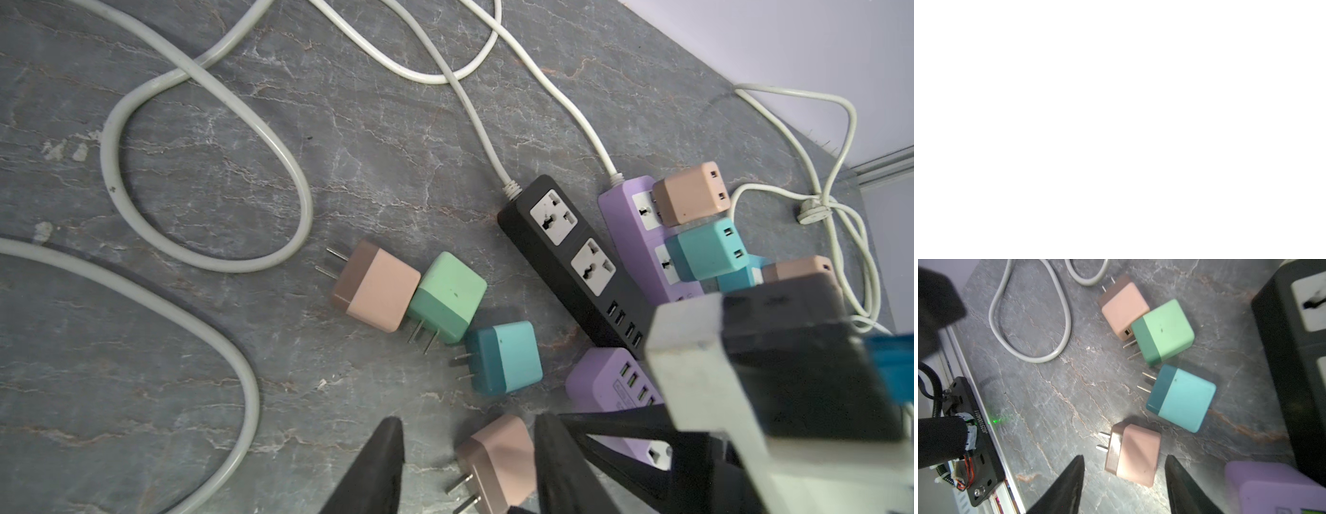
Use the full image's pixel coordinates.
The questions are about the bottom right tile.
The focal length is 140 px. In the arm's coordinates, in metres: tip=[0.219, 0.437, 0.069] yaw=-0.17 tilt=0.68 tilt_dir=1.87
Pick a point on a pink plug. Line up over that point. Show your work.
Pink plug: pixel (1135, 455)
Spot straight below the gripper: (1135, 448)
Error right in the image ≈ 0.000 m
Error up in the image ≈ -0.006 m
Image right, in the arm's axes = (cos(yaw), sin(yaw)) = (cos(-0.17), sin(-0.17)) = (0.986, -0.169)
Image up, in the arm's axes = (-sin(yaw), cos(yaw)) = (0.169, 0.986)
Move = error right * image right + error up * image up = 0.000 * (0.986, -0.169) + (-0.006) * (0.169, 0.986) = (-0.001, -0.006) m
New position = tip + move = (0.219, 0.437) + (-0.001, -0.006) = (0.218, 0.431) m
Distance to move = sqrt((-0.001)^2 + (-0.006)^2) = 0.006 m
Lined up before moving (within 0.02 m)? 0.006 < 0.02, so yes
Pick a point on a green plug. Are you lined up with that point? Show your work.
Green plug: pixel (1163, 330)
Spot straight below the gripper: (1135, 448)
Error right in the image ≈ 0.027 m
Error up in the image ≈ 0.095 m
Image right, in the arm's axes = (cos(yaw), sin(yaw)) = (cos(-0.17), sin(-0.17)) = (0.986, -0.169)
Image up, in the arm's axes = (-sin(yaw), cos(yaw)) = (0.169, 0.986)
Move = error right * image right + error up * image up = 0.027 * (0.986, -0.169) + 0.095 * (0.169, 0.986) = (0.043, 0.089) m
New position = tip + move = (0.219, 0.437) + (0.043, 0.089) = (0.262, 0.526) m
Distance to move = sqrt(0.043^2 + 0.089^2) = 0.099 m
Lined up (within 0.02 m)? 0.099 >= 0.02, so no
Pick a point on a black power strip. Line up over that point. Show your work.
Black power strip: pixel (1293, 347)
Spot straight below the gripper: (1135, 448)
Error right in the image ≈ 0.108 m
Error up in the image ≈ 0.070 m
Image right, in the arm's axes = (cos(yaw), sin(yaw)) = (cos(-0.17), sin(-0.17)) = (0.986, -0.169)
Image up, in the arm's axes = (-sin(yaw), cos(yaw)) = (0.169, 0.986)
Move = error right * image right + error up * image up = 0.108 * (0.986, -0.169) + 0.070 * (0.169, 0.986) = (0.118, 0.051) m
New position = tip + move = (0.219, 0.437) + (0.118, 0.051) = (0.337, 0.488) m
Distance to move = sqrt(0.118^2 + 0.051^2) = 0.129 m
Lined up before moving (within 0.02 m)? 0.129 >= 0.02, so no
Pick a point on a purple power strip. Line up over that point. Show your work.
Purple power strip: pixel (1271, 486)
Spot straight below the gripper: (1135, 448)
Error right in the image ≈ 0.089 m
Error up in the image ≈ -0.012 m
Image right, in the arm's axes = (cos(yaw), sin(yaw)) = (cos(-0.17), sin(-0.17)) = (0.986, -0.169)
Image up, in the arm's axes = (-sin(yaw), cos(yaw)) = (0.169, 0.986)
Move = error right * image right + error up * image up = 0.089 * (0.986, -0.169) + (-0.012) * (0.169, 0.986) = (0.086, -0.027) m
New position = tip + move = (0.219, 0.437) + (0.086, -0.027) = (0.305, 0.410) m
Distance to move = sqrt(0.086^2 + (-0.027)^2) = 0.090 m
Lined up before moving (within 0.02 m)? 0.090 >= 0.02, so no
